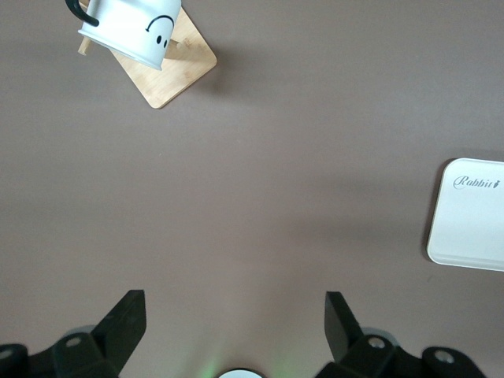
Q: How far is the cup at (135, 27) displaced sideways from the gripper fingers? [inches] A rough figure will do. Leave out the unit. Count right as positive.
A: -5
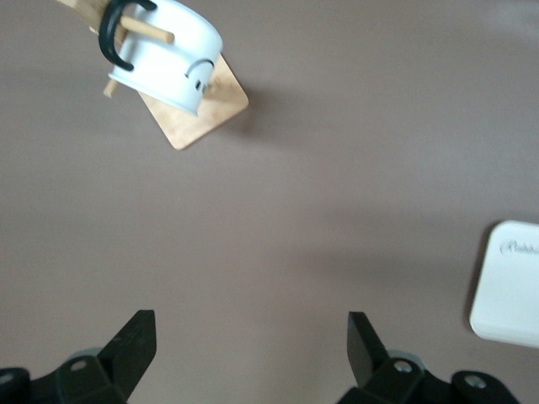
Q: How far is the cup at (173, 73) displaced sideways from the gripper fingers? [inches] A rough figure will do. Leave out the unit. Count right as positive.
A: -3
